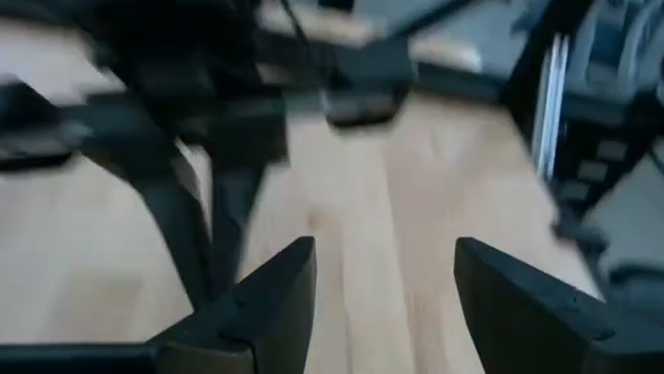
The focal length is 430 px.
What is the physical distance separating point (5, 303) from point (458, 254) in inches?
11.14

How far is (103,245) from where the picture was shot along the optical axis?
30.2 centimetres

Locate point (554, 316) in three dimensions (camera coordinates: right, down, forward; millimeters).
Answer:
(34, 20, 64)

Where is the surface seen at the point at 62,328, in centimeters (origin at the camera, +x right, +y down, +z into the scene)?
(-16.1, 8.4, 26.0)

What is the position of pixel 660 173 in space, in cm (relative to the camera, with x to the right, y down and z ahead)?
(147.7, -6.2, 183.9)

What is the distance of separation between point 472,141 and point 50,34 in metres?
0.471

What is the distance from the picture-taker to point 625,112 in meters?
0.578

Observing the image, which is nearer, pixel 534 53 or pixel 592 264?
pixel 592 264

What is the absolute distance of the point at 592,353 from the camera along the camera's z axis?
2.20 inches

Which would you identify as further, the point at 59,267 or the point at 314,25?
the point at 314,25

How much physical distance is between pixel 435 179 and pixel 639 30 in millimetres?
1611

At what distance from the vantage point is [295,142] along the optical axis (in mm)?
418

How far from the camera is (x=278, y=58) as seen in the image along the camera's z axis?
1.601ft

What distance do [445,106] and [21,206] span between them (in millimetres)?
436

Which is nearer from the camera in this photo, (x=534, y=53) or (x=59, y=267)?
(x=59, y=267)

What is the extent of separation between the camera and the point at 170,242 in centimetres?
15.7

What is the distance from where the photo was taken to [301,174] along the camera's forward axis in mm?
390

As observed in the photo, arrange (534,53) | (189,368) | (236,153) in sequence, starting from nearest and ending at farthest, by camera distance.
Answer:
(189,368)
(236,153)
(534,53)

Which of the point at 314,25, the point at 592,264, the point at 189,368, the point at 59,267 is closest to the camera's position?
the point at 189,368

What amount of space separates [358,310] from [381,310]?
18 mm

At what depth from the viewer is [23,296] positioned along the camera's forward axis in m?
0.268

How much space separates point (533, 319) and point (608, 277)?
38.7 centimetres

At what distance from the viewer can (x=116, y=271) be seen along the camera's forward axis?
29.1cm
